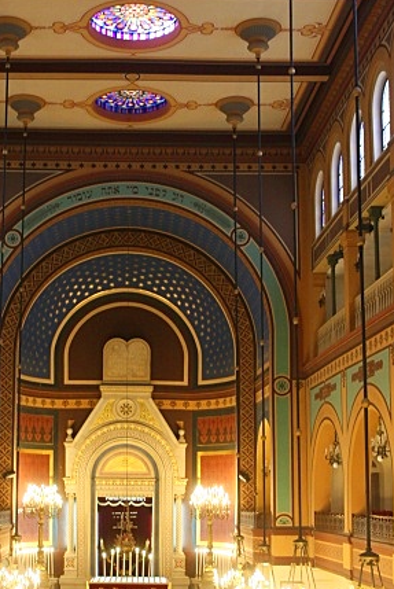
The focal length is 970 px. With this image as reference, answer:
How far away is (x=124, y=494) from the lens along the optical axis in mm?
30381

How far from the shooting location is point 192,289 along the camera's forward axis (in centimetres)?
3033

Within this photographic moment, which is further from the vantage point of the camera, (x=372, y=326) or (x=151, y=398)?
(x=151, y=398)

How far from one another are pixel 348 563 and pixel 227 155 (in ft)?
36.6

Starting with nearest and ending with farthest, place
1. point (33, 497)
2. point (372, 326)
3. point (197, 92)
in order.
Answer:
point (372, 326) < point (197, 92) < point (33, 497)

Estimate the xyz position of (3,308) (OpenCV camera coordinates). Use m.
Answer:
(-5.15, 0.37, 25.68)

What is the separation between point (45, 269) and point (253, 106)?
8256 millimetres

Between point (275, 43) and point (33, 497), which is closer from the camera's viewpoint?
point (275, 43)

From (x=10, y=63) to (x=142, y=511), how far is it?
15.3 meters

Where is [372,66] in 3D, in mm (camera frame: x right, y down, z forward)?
(3282, -4254, 18982)

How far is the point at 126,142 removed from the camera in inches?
993

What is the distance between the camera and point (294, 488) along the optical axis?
2344 centimetres

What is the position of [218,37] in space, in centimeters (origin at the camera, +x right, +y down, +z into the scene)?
(42, -513, 2012)

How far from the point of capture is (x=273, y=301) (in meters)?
24.6

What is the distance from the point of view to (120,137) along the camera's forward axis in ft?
82.2

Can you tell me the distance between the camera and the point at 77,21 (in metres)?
19.4

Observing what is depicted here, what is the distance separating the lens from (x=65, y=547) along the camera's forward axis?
2963 centimetres

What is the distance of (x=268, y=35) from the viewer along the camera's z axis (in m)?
19.7

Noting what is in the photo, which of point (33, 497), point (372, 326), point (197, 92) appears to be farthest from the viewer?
point (33, 497)

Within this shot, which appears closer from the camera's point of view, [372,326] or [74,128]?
[372,326]

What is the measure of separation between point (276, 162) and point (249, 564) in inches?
401

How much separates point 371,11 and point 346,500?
919cm

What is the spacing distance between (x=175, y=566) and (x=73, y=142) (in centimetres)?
1320
